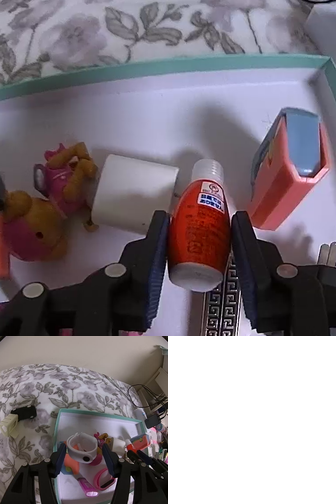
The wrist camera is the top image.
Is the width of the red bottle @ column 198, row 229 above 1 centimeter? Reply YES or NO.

YES

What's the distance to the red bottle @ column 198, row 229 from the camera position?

10.8 centimeters

